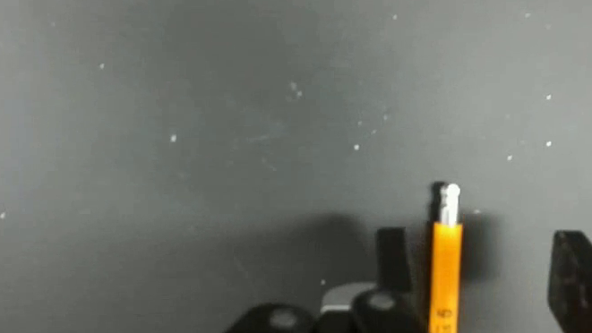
Straight-line distance, the table at (x=364, y=49) to the spot at pixel (x=28, y=173): 4 inches.
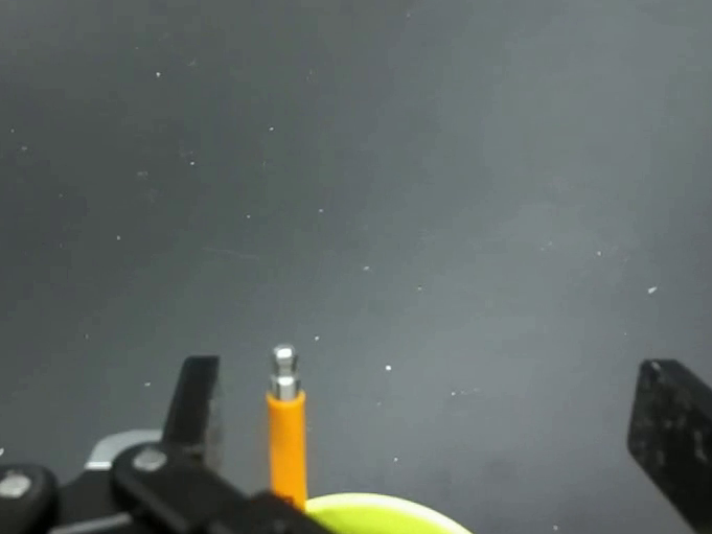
Straight-line distance, the spot at pixel (x=52, y=7) to the orange pen at (x=288, y=443): 13 inches.
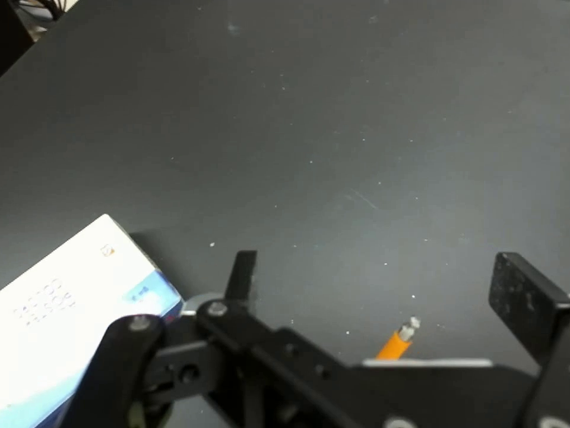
Straight-line distance, the spot at pixel (x=338, y=277) to the pen at (x=394, y=347): 5 inches.
